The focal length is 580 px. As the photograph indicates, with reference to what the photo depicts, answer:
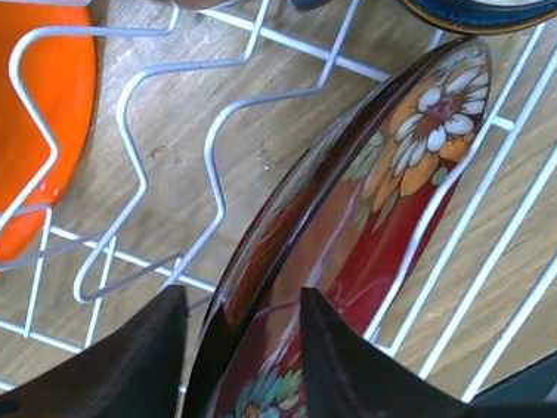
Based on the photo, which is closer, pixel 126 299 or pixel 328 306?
pixel 328 306

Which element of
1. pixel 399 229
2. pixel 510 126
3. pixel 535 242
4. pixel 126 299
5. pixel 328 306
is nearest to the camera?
pixel 328 306

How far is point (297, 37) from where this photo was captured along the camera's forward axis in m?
0.231

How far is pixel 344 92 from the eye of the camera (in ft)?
0.780

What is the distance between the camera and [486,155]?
0.242 meters

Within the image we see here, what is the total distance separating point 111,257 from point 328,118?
0.399ft

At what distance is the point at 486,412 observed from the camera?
33 millimetres

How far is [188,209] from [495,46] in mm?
145

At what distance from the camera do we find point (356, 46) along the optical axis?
9.06 inches

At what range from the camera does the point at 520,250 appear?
0.260 meters

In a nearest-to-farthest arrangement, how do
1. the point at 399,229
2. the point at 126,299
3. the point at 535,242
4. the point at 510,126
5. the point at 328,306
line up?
the point at 328,306 → the point at 399,229 → the point at 510,126 → the point at 535,242 → the point at 126,299

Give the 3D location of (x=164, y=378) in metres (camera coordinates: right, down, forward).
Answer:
(-0.019, 0.029, 0.096)

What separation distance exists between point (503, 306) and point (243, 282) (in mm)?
191

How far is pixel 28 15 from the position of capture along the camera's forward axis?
196 millimetres

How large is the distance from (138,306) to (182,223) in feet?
0.175

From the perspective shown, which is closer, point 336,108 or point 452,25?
point 452,25

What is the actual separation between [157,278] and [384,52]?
0.147 metres

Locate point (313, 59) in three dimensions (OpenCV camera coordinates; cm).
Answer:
(1.4, -6.0, 23.4)

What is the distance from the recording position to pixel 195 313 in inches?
11.09

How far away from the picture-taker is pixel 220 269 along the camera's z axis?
0.274 meters

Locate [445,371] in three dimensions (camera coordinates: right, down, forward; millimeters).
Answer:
(83, 81, 288)

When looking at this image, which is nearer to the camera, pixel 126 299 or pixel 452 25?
pixel 452 25

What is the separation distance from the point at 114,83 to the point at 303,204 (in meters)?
0.156
